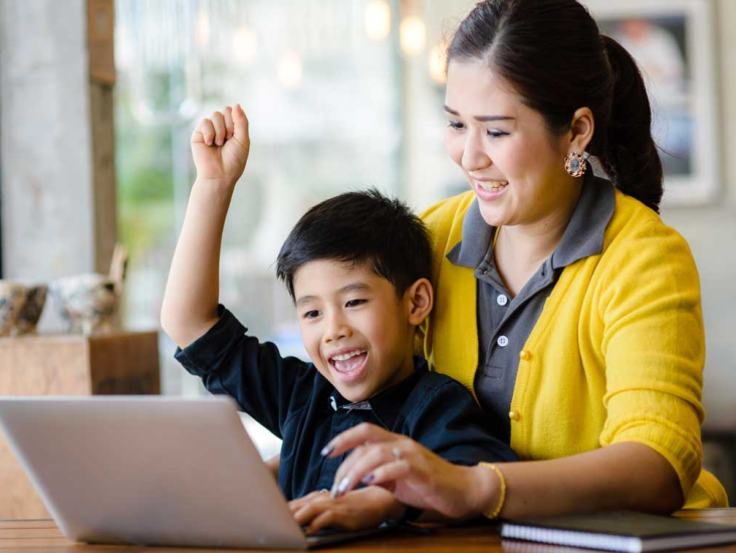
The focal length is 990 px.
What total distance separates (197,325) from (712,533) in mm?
818

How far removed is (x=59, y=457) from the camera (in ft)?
3.56

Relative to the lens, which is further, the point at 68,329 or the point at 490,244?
the point at 68,329

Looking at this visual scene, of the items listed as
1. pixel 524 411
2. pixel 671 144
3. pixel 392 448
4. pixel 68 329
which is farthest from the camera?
pixel 671 144

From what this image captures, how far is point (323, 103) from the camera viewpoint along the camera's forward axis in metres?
5.83

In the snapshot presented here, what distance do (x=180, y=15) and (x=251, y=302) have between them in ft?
6.35

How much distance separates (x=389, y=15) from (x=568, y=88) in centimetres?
409

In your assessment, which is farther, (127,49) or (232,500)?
(127,49)

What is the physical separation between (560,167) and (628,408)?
0.41m

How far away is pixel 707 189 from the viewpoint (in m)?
4.96

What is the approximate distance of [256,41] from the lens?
5.62 m

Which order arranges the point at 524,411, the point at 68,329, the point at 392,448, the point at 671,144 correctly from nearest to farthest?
the point at 392,448 < the point at 524,411 < the point at 68,329 < the point at 671,144

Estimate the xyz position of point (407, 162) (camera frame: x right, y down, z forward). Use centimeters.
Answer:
(22, -64, 554)

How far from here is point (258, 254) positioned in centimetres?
572

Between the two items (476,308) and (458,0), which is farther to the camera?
(458,0)

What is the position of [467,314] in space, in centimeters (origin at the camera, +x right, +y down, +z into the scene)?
(16, 6, 156)

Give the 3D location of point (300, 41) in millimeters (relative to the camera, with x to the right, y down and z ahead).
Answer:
(-391, -1362, 5738)

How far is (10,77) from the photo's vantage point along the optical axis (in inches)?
107

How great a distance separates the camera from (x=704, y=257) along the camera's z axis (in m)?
5.01

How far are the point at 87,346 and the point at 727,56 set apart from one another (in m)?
3.99

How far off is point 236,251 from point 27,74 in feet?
10.0

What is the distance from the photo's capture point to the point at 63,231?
8.78 ft

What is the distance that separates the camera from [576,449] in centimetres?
142
